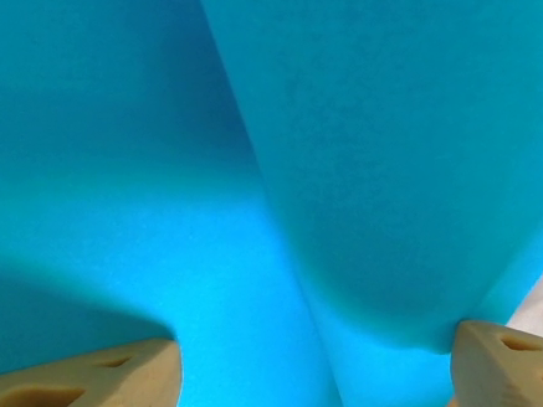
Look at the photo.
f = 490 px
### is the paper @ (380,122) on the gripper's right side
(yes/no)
Yes.

